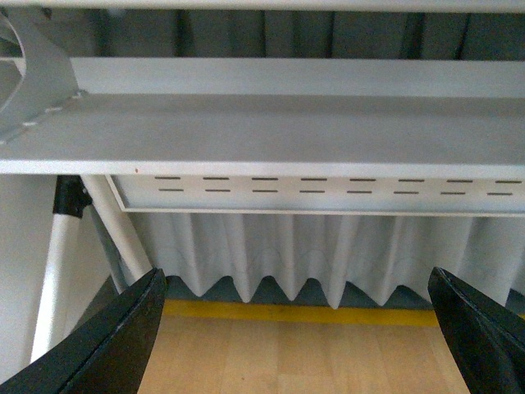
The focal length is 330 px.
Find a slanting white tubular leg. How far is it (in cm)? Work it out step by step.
Location: (119, 226)
Endpoints: (107, 229), (128, 218)
Size in the image = √((128 − 107)² + (229 − 218)²) = 24 px
Actual size ≈ 4.3 cm
Distance = focal length × actual size / size in the image = 330 × 4.3 / 24 = 59.1 cm
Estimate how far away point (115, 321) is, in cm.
7.4
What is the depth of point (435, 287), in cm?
9.5
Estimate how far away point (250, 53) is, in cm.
56.7
